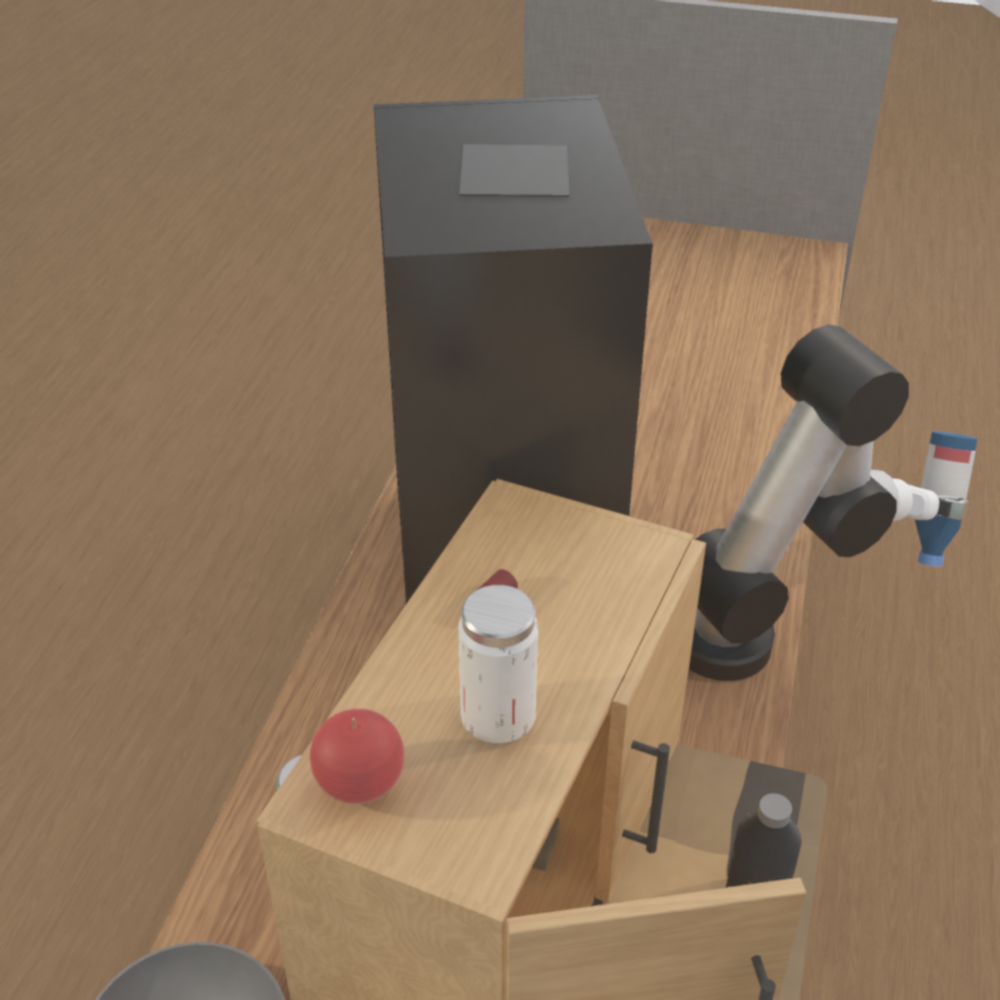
Estimate how far the jar at <498, 663> lies from the surface at <664, 731> in the physical scene.
(A) 0.40 metres
(B) 1.44 metres
(C) 0.21 metres
(D) 0.76 metres
(A) 0.40 metres
Estimate how far the tile at <514, 170> lies from the surface at <226, 983> in the physical scene.
(A) 0.84 metres
(B) 1.22 metres
(A) 0.84 metres
Estimate how far the surface at <849, 211> lies from the surface at <552, 485> in the physical scene.
(A) 2.53 metres
(B) 1.16 metres
(B) 1.16 metres
Estimate how far the bottle at <765, 844> lies from the surface at <31, 34> in the physical scene.
(A) 4.37 metres
(B) 2.25 metres
(C) 16.60 metres
(D) 8.52 metres
(A) 4.37 metres
